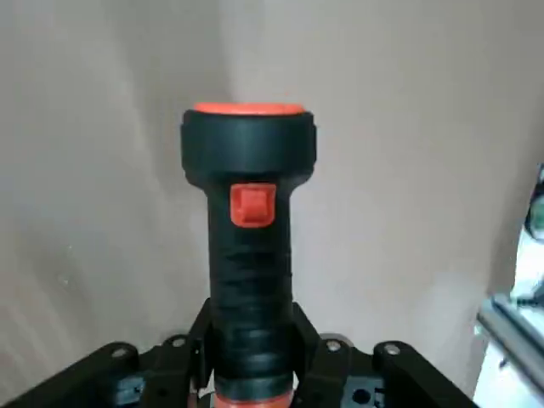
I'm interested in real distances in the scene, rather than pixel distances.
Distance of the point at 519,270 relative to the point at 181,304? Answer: 16.1 inches
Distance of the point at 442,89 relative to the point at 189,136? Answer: 10.4 inches
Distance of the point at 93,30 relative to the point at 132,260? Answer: 7.8 inches
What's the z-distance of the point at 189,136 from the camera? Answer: 4.2 inches
